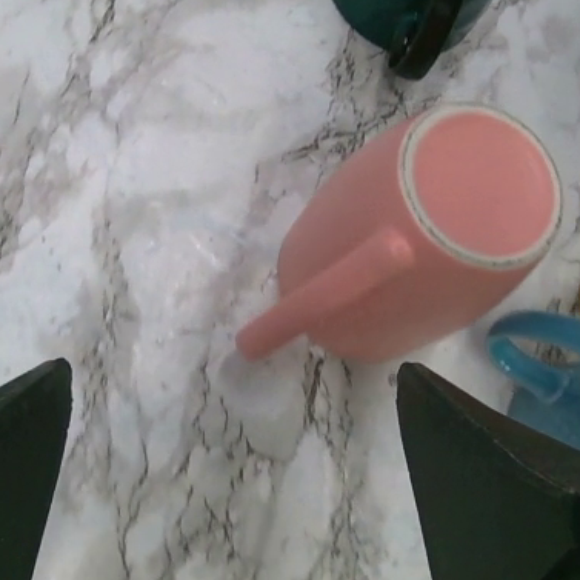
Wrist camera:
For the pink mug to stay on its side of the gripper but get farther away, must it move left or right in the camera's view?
right
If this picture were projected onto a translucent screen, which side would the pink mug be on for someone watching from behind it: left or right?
left
